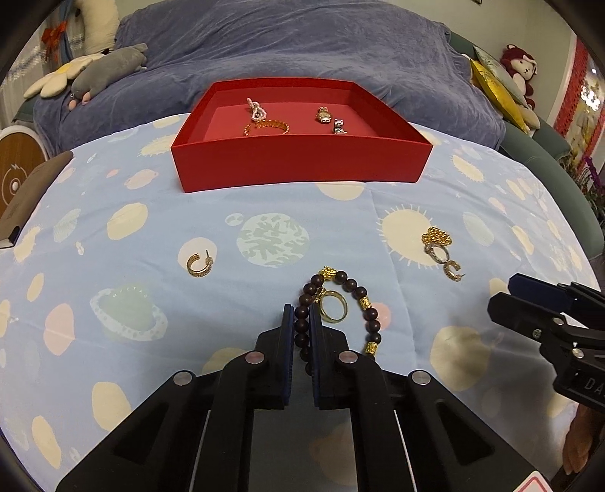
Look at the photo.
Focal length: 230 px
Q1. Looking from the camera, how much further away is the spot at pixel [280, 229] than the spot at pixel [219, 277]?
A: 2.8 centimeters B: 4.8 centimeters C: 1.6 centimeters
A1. A

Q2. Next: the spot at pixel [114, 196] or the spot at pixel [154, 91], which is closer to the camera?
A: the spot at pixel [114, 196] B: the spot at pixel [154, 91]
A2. A

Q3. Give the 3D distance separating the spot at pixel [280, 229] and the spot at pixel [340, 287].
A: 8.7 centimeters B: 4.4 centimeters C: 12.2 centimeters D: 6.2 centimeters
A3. D

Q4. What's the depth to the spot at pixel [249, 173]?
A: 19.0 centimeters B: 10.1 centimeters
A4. A

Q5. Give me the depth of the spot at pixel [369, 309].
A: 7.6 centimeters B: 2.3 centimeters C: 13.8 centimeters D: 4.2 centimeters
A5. C

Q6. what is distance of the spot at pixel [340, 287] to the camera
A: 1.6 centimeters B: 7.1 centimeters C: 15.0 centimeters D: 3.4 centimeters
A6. C

